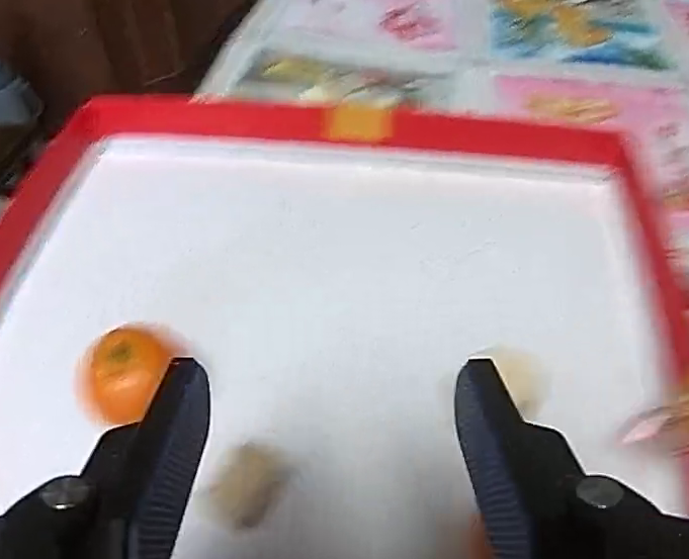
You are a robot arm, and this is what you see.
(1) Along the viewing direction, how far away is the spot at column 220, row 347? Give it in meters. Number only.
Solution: 0.218
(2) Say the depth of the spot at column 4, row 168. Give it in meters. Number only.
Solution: 0.785
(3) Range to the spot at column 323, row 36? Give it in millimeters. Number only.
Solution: 383
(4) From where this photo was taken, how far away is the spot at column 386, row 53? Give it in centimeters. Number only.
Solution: 37.1
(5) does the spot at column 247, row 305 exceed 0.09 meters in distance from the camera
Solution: Yes
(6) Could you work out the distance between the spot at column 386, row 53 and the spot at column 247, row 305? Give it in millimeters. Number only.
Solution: 216
